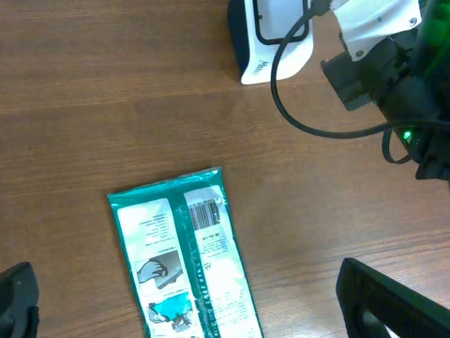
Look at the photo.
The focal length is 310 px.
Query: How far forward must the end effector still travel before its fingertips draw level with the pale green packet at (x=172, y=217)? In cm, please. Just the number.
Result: 22.8
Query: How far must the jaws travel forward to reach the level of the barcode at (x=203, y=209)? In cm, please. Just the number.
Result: 24.1
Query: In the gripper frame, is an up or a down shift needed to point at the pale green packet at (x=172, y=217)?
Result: down
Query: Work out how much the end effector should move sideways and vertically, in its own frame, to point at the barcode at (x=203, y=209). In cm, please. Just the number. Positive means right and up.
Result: [1.7, -13.5]
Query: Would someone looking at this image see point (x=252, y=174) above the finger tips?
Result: yes
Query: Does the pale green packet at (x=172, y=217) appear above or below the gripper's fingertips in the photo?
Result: above
